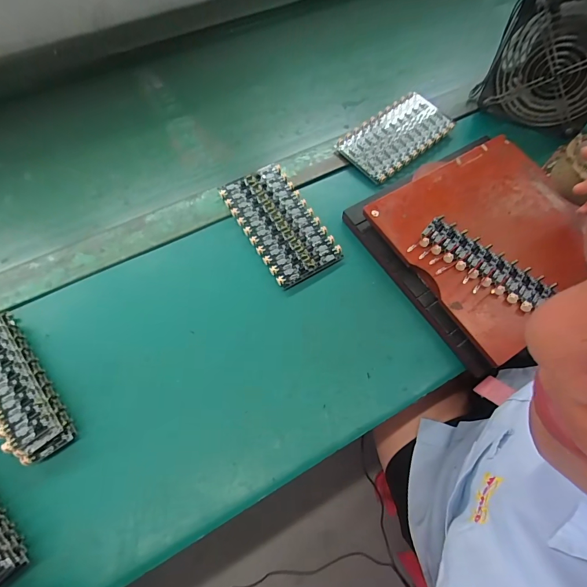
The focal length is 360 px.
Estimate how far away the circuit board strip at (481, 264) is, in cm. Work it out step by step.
Edge pixels: (421, 233), (541, 304)
Physical size ≈ 15.2 cm
Size in the image = √((541 − 421)² + (304 − 233)²) = 139 px
Distance from the camera = focal length × physical size / size in the image = 360 × 15.2 / 139 = 39.4 cm
